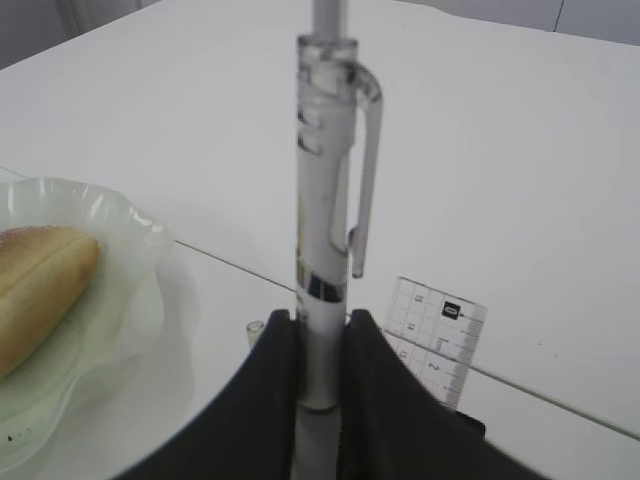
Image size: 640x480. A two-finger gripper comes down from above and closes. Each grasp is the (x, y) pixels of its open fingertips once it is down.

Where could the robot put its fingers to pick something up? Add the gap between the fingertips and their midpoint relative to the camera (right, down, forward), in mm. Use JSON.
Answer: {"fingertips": [[345, 242], [382, 246]], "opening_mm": 28, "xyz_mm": [31, 18, 370]}

